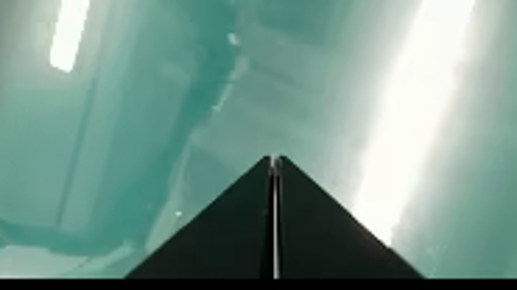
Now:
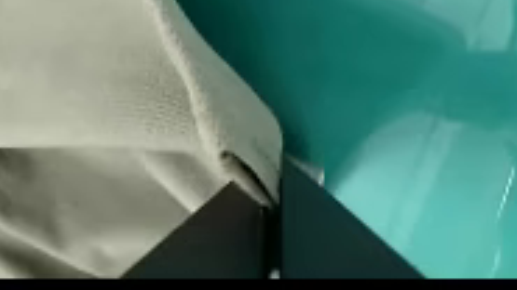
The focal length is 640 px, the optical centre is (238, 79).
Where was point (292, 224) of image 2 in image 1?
on the gripper
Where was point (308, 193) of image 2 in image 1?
on the gripper
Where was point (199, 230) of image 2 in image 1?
on the gripper
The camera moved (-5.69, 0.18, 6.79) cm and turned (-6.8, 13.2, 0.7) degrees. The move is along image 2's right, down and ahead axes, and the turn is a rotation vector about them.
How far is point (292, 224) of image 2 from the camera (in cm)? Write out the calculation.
Same point in image 1: it moves with the camera, so can't triangulate
Depth by eye ≈ 12.7 cm
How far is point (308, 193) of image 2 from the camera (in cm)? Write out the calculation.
Same point in image 1: it moves with the camera, so can't triangulate
Depth by eye ≈ 14.0 cm
